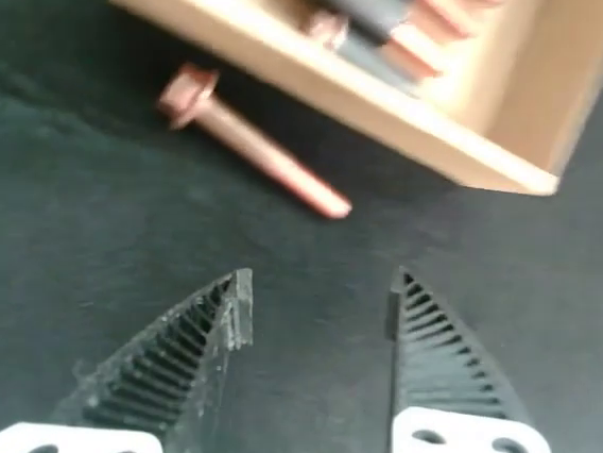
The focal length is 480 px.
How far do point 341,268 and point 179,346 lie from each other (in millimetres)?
95

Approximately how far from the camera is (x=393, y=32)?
170 mm

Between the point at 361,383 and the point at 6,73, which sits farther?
the point at 361,383

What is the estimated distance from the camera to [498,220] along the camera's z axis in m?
0.206

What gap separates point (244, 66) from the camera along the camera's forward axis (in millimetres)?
162

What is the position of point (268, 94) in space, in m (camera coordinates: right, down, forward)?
(-0.012, -0.047, 0.171)

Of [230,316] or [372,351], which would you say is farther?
[372,351]

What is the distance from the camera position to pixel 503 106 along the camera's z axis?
0.658 ft

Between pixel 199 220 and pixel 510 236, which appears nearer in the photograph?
pixel 199 220

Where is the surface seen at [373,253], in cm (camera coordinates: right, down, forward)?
(2.8, 1.1, 18.8)

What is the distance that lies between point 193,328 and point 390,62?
0.120m

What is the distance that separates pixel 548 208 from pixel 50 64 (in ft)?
0.666

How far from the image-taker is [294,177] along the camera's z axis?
6.65 inches

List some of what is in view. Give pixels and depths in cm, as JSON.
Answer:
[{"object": "loose copper bolt", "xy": [255, 153], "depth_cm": 16.3}]

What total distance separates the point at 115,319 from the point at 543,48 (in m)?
0.196

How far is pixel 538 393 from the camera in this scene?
0.716ft

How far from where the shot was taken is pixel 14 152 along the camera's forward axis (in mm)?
147

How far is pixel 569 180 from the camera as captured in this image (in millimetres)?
217
